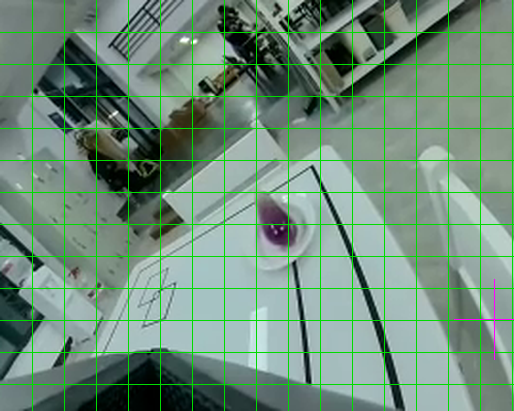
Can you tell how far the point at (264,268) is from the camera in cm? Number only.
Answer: 41.5
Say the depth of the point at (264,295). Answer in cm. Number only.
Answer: 39.1
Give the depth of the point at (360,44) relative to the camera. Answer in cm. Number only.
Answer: 245.1
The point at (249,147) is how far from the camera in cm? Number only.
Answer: 78.8
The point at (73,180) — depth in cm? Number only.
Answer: 282.7
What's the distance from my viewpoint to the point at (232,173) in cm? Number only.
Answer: 81.1
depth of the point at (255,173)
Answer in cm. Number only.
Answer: 81.6
